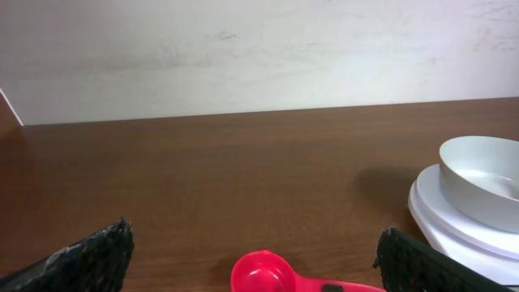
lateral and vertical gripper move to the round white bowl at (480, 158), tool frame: 26.4 centimetres to the right and 7.8 centimetres down
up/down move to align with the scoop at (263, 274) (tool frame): 14.5 centimetres down
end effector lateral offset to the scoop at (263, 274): 0.4 centimetres to the right
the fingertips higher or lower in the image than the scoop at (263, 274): higher
